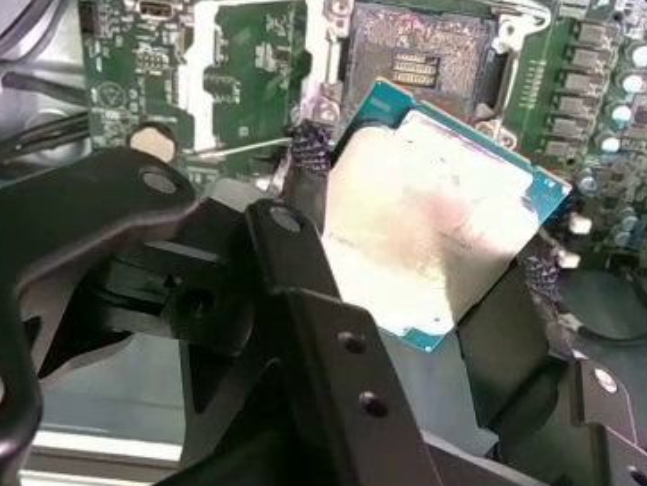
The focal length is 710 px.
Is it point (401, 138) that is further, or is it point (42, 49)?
point (42, 49)

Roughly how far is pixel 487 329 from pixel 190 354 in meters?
0.07

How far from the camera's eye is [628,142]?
0.32 meters

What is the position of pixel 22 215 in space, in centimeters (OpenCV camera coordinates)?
(-3.6, -0.3, 8.6)

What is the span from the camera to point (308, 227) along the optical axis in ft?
0.37

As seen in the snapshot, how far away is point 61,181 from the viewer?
0.10m

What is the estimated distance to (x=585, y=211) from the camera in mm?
321

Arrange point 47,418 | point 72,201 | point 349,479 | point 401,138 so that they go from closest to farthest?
point 349,479
point 72,201
point 401,138
point 47,418

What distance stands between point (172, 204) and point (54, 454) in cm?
16.0

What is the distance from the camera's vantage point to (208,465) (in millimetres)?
71

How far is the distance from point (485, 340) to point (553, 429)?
0.122 feet

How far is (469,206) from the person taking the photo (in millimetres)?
139

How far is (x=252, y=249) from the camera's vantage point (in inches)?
4.05

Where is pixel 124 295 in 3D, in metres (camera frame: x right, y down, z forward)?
(-0.028, 0.008, 0.103)

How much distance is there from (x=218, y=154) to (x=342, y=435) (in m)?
0.28

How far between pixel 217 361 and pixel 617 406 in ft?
0.21

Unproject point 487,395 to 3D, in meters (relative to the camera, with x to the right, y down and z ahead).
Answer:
(0.032, 0.030, 0.135)

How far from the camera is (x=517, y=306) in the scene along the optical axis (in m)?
0.14

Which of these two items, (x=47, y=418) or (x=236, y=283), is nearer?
(x=236, y=283)

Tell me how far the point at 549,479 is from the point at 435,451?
0.082 feet

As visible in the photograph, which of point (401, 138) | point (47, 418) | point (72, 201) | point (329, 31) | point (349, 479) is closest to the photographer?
point (349, 479)

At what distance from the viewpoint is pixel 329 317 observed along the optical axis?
89 mm

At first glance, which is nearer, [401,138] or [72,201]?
[72,201]
